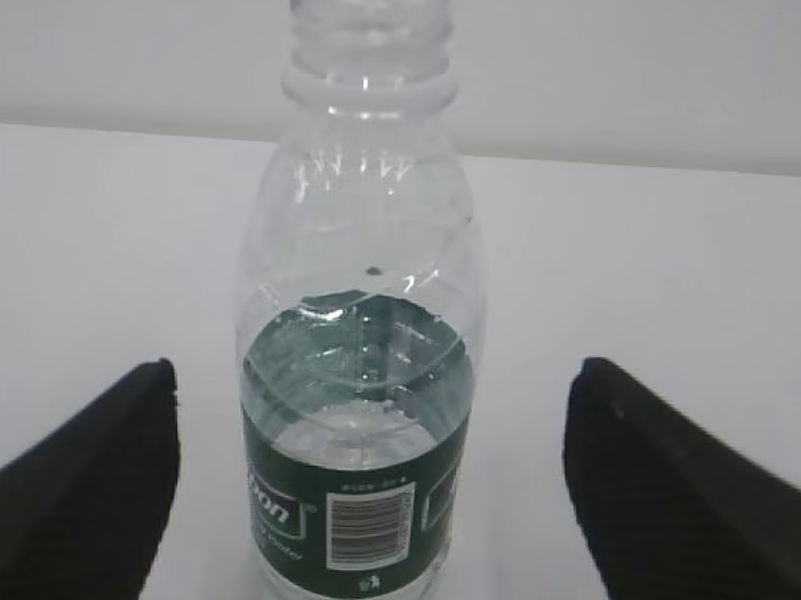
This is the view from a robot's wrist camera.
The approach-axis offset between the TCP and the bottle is 0.026 m.
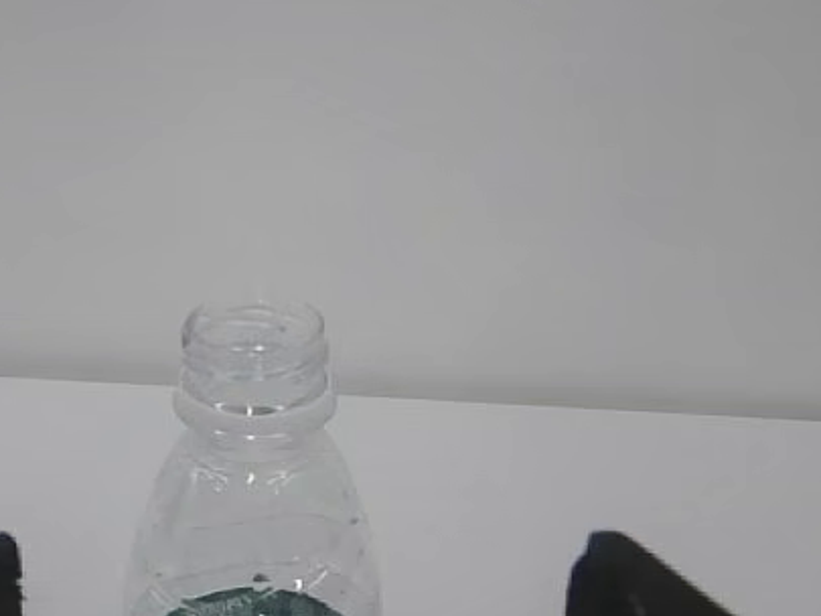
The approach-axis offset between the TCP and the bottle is 0.071 m.
